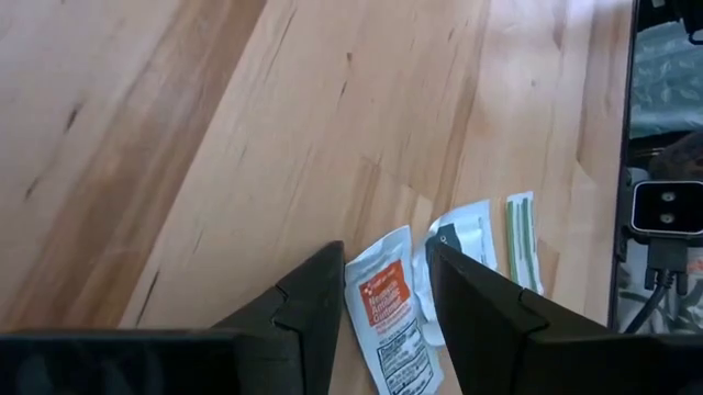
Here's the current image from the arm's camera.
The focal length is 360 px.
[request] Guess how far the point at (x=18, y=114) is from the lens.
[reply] The depth is 7.1 cm.
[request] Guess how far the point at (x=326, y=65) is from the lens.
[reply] The depth is 11.7 cm.
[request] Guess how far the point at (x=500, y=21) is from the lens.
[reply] The depth is 18.5 cm.
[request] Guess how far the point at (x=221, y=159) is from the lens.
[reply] The depth is 9.5 cm.
